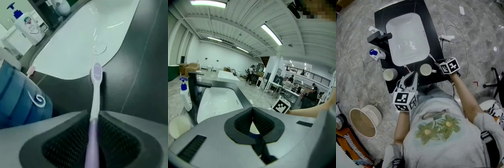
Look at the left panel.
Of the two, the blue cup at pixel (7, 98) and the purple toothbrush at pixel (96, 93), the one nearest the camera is the blue cup.
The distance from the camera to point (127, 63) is 143 mm.
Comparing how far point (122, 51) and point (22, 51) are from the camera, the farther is point (22, 51).
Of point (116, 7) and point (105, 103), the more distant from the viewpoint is point (116, 7).
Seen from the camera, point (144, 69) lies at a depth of 126 mm.
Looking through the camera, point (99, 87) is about 139 mm away.
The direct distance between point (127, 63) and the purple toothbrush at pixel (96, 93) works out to 60 mm.
